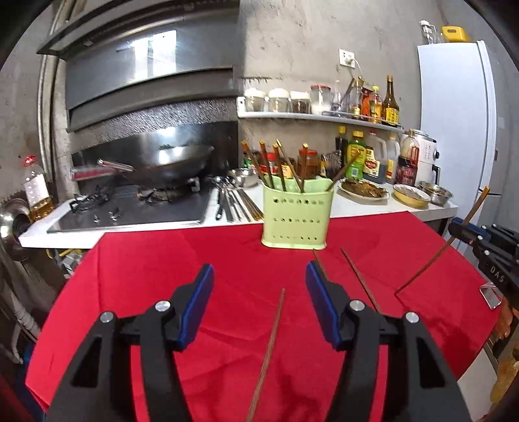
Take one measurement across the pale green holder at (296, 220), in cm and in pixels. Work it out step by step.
Real span ≈ 13.3 cm
Edges: (263, 211), (329, 214)
Apparent span = √((329 - 263)² + (214 - 211)²) = 66 px
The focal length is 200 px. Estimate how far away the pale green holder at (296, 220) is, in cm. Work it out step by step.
Depth = focal length × real span / apparent span = 200 × 13.3 / 66 = 40.3 cm
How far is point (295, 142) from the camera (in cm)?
85.6
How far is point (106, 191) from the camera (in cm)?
69.9
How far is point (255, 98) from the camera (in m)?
0.66
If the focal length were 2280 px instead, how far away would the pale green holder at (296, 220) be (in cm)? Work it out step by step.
Depth = focal length × real span / apparent span = 2280 × 13.3 / 66 = 459.5 cm
